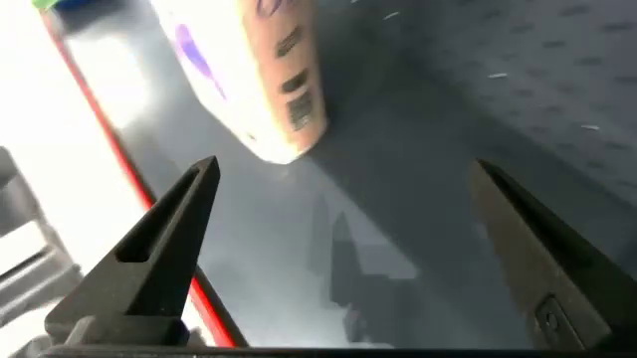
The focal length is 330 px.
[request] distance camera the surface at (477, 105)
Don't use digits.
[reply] Three hundred six millimetres.
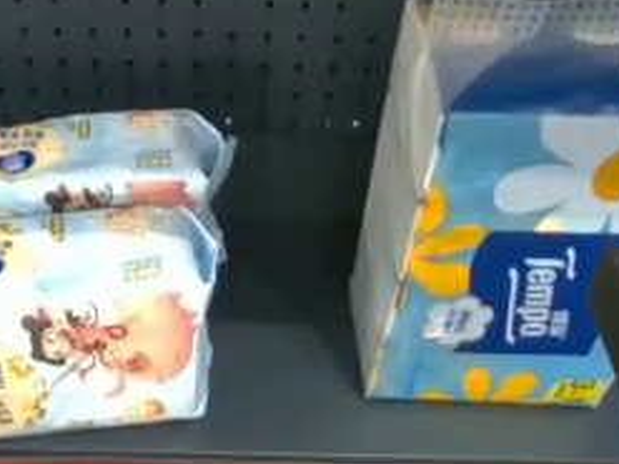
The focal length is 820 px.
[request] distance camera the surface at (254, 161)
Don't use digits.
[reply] Six hundred twenty-nine millimetres.
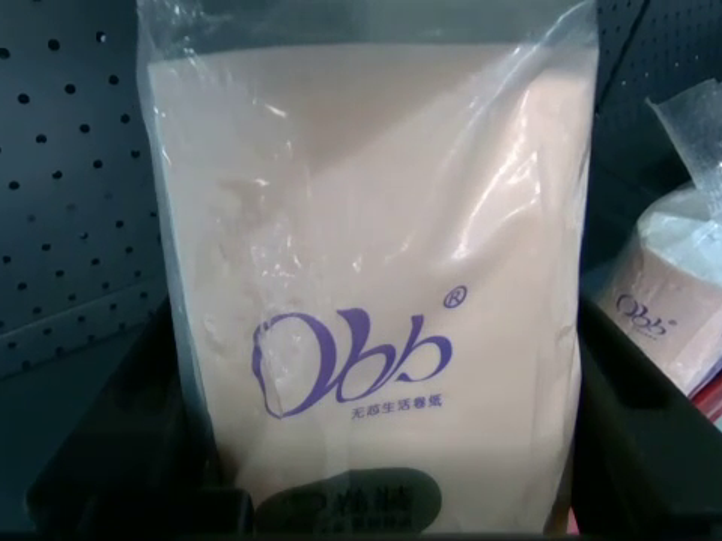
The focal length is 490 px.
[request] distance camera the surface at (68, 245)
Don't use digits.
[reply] Three hundred fifty-four millimetres.
